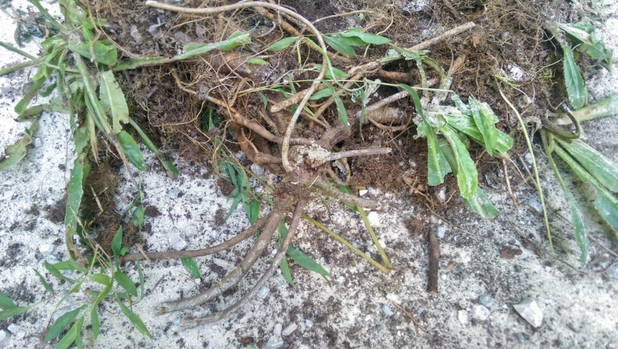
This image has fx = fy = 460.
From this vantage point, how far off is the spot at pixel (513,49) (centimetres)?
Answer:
47.5 cm
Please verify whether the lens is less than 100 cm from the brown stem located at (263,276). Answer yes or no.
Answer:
yes
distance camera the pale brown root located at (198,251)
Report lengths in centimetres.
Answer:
44.9 cm
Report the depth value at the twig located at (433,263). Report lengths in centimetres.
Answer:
46.0 cm
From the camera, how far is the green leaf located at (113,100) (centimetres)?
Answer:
42.4 cm
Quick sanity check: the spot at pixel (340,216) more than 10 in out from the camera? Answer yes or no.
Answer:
yes
